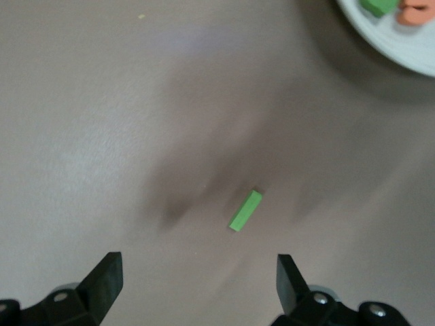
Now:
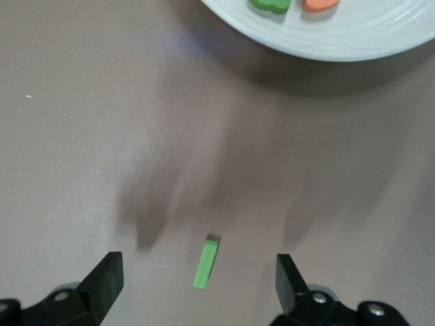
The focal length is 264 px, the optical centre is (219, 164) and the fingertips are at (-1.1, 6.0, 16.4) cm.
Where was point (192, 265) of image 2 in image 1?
[233, 208]
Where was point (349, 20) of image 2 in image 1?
[429, 42]
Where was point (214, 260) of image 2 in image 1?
[256, 208]
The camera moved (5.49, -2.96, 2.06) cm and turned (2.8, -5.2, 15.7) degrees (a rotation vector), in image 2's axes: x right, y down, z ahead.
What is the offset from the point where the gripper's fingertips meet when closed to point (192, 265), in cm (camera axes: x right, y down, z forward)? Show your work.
Match in image 1: (233, 208)
Lens distortion: small
With the camera's turn undone = (233, 208) rotated by (-2.8, 5.2, -15.7) degrees = (271, 213)
Shift in x = 271 - 192 = 79 px
Pixels from centre = 271 - 219 = 52 px
Depth = (focal length · move right - pixels from centre · move ahead) / shift = (264 · 5.49 - 52 · 2.06) / 79 = (1449.36 - 107.12) / 79 = 1342.24 / 79 = 17.0 cm
Right of the camera = (x - centre x) · depth / focal length = (192 - 219) · 17.0 / 264 = -1.7 cm
Down from the camera = (y - centre y) · depth / focal length = (265 - 164) · 17.0 / 264 = 6.5 cm
From the fingertips = (right, down, depth) - fingertips = (-1.7, 6.5, 17.0) - (-1.1, 6.0, 16.4) = (-0.6, 0.5, 0.6) cm
Between the fingers? maybe
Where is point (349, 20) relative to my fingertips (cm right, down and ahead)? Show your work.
Match in image 1: (429, 42)
Lens distortion: small
With the camera's turn undone = (429, 42) rotated by (-2.8, 5.2, -15.7) degrees = (422, -8)
Shift in x = 422 - 349 = 73 px
Pixels from centre = 422 - 219 = 203 px
Depth = (focal length · move right - pixels from centre · move ahead) / shift = (264 · 5.49 - 203 · 2.06) / 73 = (1449.36 - 418.18) / 73 = 1031.18 / 73 = 14.1 cm
Right of the camera ≈ 7.1 cm
Down from the camera ≈ -7.8 cm
From the fingertips = (right, down, depth) - fingertips = (7.1, -7.8, 14.1) - (-1.1, 6.0, 16.4) = (8.2, -13.8, -2.3) cm
Between the fingers? no
